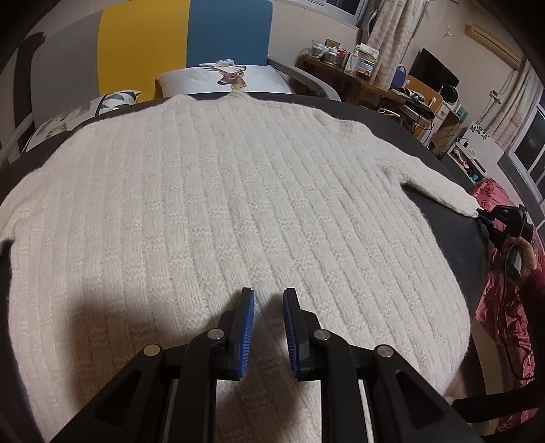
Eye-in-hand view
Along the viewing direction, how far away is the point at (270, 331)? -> approximately 11.4 cm
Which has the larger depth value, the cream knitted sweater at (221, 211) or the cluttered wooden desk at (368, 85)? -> the cluttered wooden desk
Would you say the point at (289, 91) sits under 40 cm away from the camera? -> no
